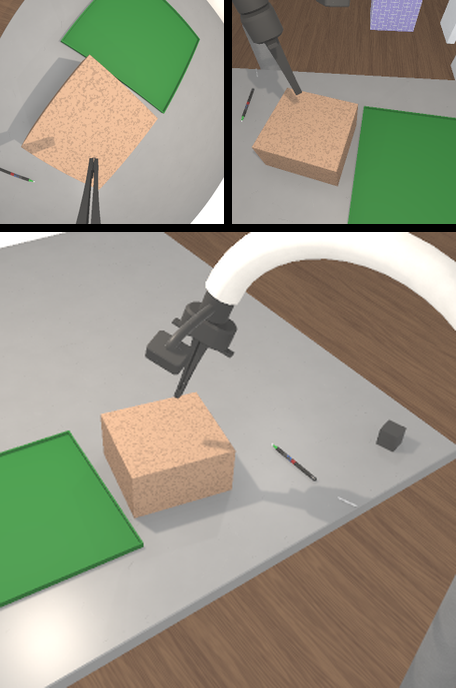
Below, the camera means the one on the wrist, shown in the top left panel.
Along the camera's viewing axis, the surface at column 28, row 91 is 272 mm out.
Measured from the camera, the pen at pixel column 12, row 174 sits behind the box at pixel column 89, row 124 by 53 mm.
Comparing the surface at column 151, row 178 with the tray at pixel column 137, row 45, the object at greater depth is the surface at column 151, row 178.
Relative to the camera, the surface at column 60, row 55 sits at a depth of 278 mm.
Between the box at pixel column 89, row 124 and the surface at column 60, row 55, the distance is 162 mm.
As the crow flies, the tray at pixel column 137, row 45 to the pen at pixel column 12, row 174 is 438 mm.
The difference in camera distance, the surface at column 172, row 169 minus the surface at column 156, row 65, is 110 mm.
